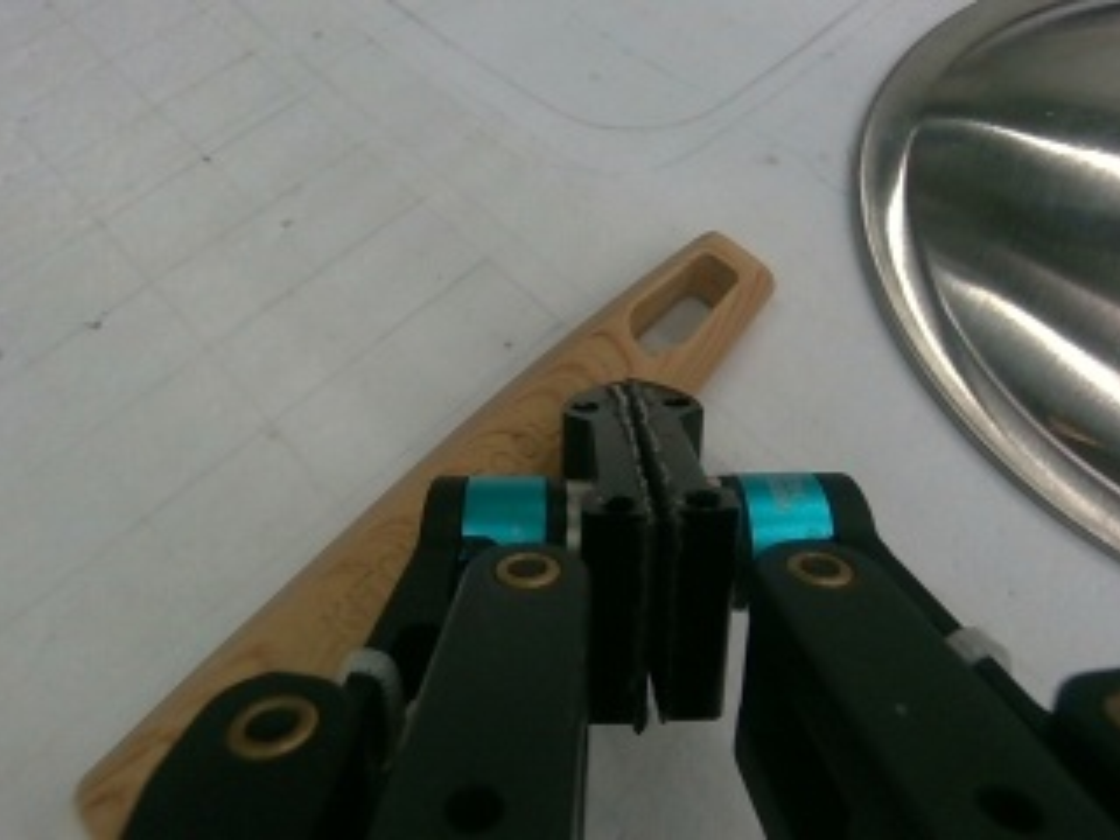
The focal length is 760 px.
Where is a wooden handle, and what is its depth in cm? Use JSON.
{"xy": [302, 635], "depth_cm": 8.9}
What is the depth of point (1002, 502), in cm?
11.5
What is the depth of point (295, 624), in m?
0.089
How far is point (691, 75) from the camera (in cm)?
15.6
